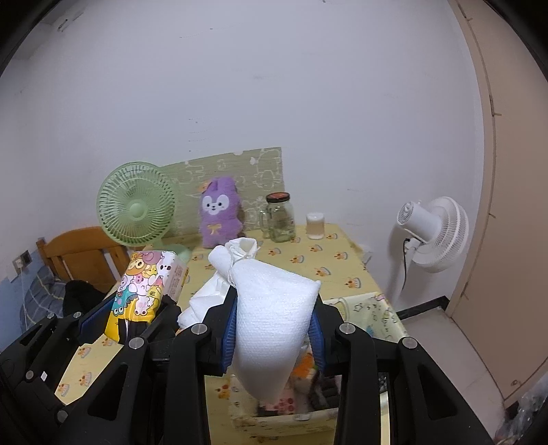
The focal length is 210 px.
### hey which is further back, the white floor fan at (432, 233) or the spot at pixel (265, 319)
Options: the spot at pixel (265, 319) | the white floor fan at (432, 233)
the white floor fan at (432, 233)

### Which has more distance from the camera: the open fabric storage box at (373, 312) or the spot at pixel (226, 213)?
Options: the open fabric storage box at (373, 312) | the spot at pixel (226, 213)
the spot at pixel (226, 213)

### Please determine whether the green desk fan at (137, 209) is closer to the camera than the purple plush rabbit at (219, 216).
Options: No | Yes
Yes

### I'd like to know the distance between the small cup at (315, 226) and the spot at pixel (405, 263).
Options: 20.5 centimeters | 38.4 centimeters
38.4 centimeters

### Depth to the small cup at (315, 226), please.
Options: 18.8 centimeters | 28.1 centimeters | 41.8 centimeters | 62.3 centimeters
62.3 centimeters

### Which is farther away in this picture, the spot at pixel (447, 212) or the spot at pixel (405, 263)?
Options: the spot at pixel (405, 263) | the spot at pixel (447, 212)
the spot at pixel (405, 263)

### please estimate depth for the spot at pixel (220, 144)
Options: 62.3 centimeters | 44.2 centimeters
62.3 centimeters

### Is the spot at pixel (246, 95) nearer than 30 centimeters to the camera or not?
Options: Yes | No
No

